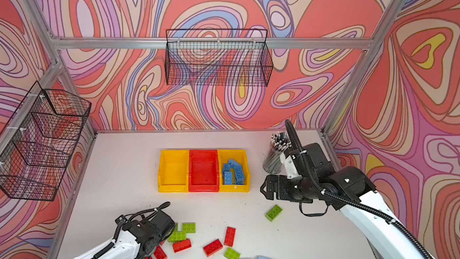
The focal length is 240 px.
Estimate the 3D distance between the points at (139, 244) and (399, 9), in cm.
111.0
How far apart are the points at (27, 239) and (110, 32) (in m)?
0.779
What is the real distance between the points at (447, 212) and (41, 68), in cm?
134.7
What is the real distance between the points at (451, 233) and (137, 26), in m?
1.159
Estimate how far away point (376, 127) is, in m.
0.927
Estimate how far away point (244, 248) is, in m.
0.862
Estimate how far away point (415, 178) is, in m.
0.755
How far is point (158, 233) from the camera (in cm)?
66.3
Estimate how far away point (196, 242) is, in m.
0.877
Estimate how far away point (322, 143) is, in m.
1.229
